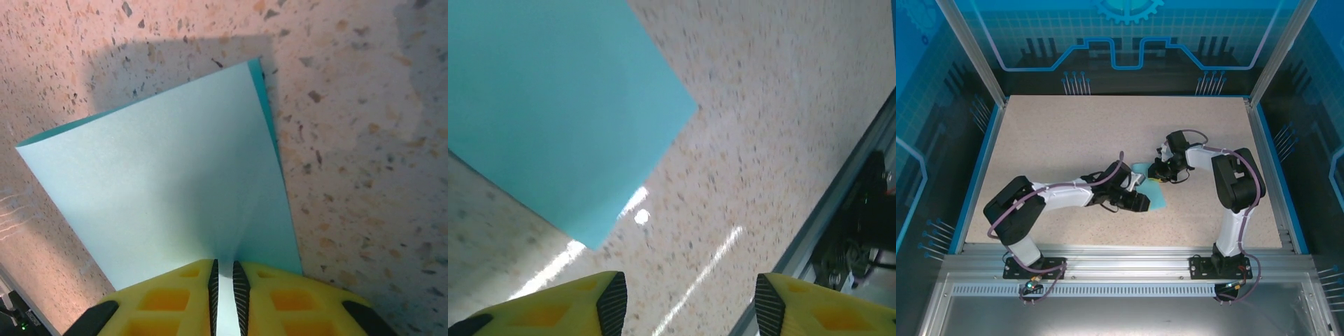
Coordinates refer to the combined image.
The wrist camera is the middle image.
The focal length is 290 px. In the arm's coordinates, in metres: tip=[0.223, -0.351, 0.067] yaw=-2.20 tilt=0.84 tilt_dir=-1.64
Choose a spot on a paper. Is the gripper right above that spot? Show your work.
Paper: at (544, 112)
Spot straight below the gripper: (606, 246)
Offset right in the picture ≈ -0.026 m
Offset up in the picture ≈ 0.059 m
Picture right, in the arm's axes = (cos(yaw), sin(yaw)) = (cos(-2.20), sin(-2.20)) = (-0.589, -0.808)
Picture up, in the arm's axes = (-sin(yaw), cos(yaw)) = (0.808, -0.589)
Move = offset right * picture right + offset up * picture up = -0.026 * (-0.589, -0.808) + 0.059 * (0.808, -0.589) = (0.063, -0.014) m
Target = tip + move = (0.223, -0.351) + (0.063, -0.014) = (0.286, -0.365) m
Distance to move = sqrt(0.063^2 + (-0.014)^2) = 0.065 m
Lined up (within 0.02 m)? 0.065 >= 0.02, so no
